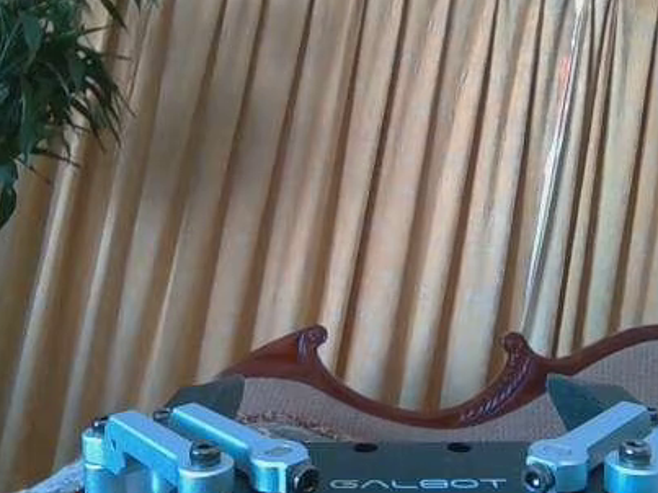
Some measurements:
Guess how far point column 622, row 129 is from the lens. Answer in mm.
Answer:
2358 millimeters
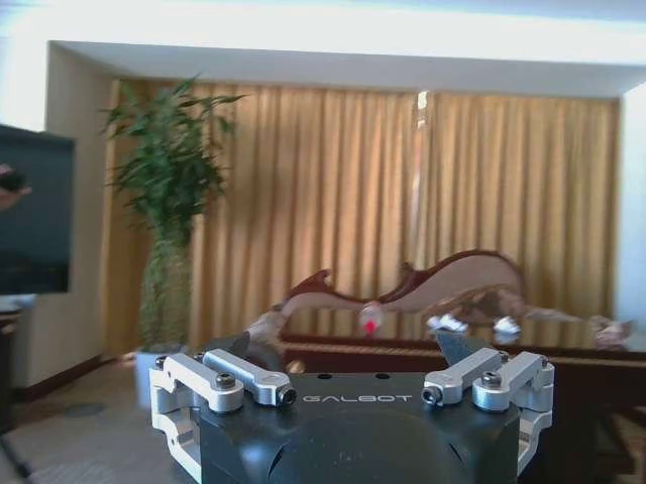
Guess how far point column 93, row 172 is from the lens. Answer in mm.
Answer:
3008 millimeters
